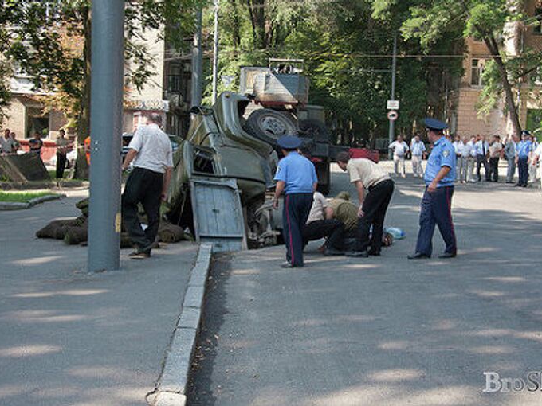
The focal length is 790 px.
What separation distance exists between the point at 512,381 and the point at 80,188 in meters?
18.5

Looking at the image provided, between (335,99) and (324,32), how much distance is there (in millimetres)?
4567

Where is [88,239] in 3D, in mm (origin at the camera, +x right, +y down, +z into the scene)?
(-1980, 394, 8621)

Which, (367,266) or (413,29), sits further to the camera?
(413,29)

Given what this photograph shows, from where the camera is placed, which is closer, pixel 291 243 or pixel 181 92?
pixel 291 243

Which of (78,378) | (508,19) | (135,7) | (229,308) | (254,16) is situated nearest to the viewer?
(78,378)

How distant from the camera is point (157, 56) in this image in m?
48.6

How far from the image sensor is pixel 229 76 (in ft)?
136

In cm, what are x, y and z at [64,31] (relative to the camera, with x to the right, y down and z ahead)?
(-1030, -856, 3952)

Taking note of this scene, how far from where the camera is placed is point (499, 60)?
37.0 metres

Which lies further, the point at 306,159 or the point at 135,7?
the point at 135,7

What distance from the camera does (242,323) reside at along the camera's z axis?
704cm

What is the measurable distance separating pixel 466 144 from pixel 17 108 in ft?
90.1

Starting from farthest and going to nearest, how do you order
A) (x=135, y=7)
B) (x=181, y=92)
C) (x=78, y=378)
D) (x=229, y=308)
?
(x=181, y=92) > (x=135, y=7) > (x=229, y=308) > (x=78, y=378)

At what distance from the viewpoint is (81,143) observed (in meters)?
24.5

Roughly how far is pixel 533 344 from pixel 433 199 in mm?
4258

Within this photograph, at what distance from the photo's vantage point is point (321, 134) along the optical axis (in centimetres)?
2045

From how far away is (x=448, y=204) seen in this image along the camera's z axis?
1025cm

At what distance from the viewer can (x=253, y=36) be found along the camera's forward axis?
4475cm

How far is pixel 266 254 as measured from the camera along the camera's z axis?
11.1 m

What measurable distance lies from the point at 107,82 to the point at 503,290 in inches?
185

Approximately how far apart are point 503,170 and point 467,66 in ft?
51.3

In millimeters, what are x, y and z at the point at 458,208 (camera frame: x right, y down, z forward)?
(4199, 134, 17726)
